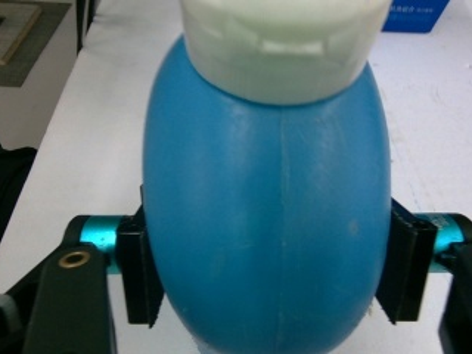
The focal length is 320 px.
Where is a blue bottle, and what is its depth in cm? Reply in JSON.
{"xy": [267, 176], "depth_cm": 6.1}
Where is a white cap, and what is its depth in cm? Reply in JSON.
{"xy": [278, 50], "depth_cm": 5.3}
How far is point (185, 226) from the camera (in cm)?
6.6
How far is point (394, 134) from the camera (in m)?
0.279
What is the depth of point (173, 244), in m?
0.069
